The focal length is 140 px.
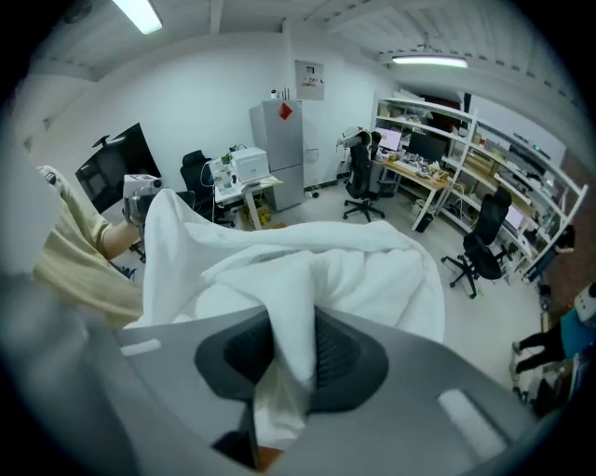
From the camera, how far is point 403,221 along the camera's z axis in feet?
4.577
